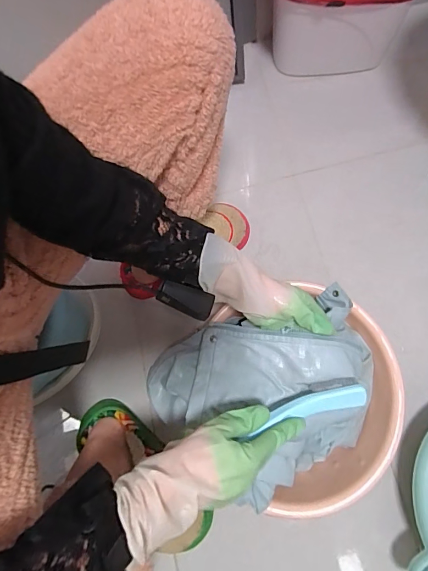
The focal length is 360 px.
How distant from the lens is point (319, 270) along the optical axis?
2.419 ft

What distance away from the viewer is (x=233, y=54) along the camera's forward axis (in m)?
0.38

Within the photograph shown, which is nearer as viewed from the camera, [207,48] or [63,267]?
[207,48]

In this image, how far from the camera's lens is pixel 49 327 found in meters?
0.56

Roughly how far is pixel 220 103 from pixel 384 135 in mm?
546

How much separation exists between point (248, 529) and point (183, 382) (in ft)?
1.11

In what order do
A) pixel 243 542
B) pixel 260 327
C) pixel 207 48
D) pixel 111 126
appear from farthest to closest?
pixel 243 542, pixel 260 327, pixel 111 126, pixel 207 48

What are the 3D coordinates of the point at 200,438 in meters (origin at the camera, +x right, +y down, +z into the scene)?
(-0.011, 0.152, 0.410)

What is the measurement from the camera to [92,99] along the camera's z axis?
0.35 metres

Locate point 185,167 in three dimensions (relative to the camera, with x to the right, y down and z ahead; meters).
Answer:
(-0.035, -0.155, 0.448)

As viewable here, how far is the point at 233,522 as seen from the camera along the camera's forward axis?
732 millimetres

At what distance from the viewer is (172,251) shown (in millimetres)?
438

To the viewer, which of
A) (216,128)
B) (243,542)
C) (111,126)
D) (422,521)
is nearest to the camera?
(111,126)

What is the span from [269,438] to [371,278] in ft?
1.46

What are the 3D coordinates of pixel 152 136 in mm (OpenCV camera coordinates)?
(-66, -163, 373)

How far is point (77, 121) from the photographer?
364 mm

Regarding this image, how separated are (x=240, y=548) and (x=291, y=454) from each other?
0.903 feet

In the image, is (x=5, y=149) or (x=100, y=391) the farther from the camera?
(x=100, y=391)

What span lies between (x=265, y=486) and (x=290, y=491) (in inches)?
3.82

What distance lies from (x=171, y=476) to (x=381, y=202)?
654 mm

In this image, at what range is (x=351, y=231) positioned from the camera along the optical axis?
74.7 cm

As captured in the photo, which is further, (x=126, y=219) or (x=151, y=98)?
(x=126, y=219)

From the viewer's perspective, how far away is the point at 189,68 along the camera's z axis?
336 millimetres
